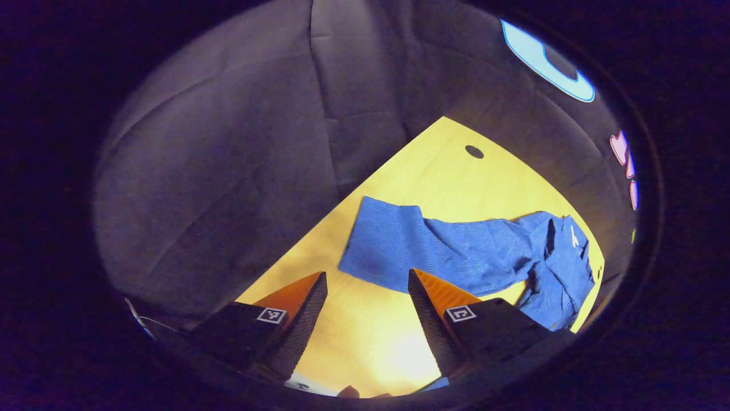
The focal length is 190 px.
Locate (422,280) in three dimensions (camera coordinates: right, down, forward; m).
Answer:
(0.043, 0.060, 0.123)

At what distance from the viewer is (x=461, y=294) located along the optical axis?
94 millimetres

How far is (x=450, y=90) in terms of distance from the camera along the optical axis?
0.356m

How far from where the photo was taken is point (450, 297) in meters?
0.093

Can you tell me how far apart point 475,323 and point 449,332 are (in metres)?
0.014

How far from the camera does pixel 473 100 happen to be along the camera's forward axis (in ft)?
1.117

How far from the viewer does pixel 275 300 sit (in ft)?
0.312

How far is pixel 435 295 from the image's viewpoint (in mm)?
99

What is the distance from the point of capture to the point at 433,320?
0.080 meters

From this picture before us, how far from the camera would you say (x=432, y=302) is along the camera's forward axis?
0.301ft

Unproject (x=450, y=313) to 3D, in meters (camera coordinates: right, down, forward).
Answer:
(0.043, 0.059, 0.070)

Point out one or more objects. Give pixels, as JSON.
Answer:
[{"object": "yellow table", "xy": [370, 342]}]
